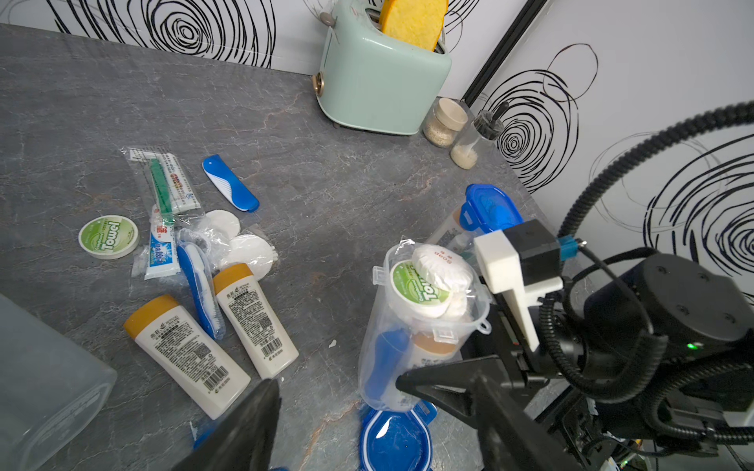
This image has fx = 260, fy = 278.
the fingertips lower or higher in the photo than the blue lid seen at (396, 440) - Higher
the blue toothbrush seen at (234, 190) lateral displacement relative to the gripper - 19.0 cm to the left
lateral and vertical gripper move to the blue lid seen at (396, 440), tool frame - 2.4 cm to the right, 23.3 cm down
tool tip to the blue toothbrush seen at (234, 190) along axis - 28.5 cm
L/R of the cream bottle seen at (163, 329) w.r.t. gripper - Left
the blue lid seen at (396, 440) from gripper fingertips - 25.6 cm
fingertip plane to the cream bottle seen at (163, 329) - 11.9 cm
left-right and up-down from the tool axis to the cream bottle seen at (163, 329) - 19.4 cm to the left, 9.1 cm down
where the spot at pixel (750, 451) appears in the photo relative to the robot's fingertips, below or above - Below
